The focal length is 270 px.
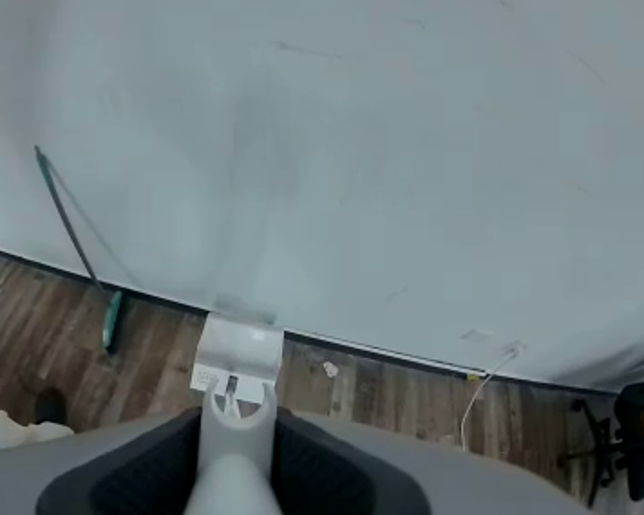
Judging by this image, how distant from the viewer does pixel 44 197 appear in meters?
0.567

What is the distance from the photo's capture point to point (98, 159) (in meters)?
0.490

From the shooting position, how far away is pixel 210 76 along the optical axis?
0.385 meters

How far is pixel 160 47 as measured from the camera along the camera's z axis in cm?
33.7

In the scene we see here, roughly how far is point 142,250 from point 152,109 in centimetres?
50.6

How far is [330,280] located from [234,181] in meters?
0.391

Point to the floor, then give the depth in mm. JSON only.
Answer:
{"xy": [26, 335], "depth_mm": 726}

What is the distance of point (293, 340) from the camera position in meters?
1.128

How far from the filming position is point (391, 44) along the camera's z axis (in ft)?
1.161

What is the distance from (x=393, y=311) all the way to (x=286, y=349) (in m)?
0.476

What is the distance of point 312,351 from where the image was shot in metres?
1.129

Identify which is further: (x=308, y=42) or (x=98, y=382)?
(x=98, y=382)

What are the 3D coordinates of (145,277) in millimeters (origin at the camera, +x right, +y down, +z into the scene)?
(-653, 71, 879)

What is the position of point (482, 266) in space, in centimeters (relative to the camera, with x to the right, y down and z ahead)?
(40.6, 1.9, 68.8)

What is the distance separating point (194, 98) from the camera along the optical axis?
411 mm

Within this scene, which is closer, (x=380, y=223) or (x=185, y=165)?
(x=185, y=165)

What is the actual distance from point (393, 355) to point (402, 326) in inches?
9.86
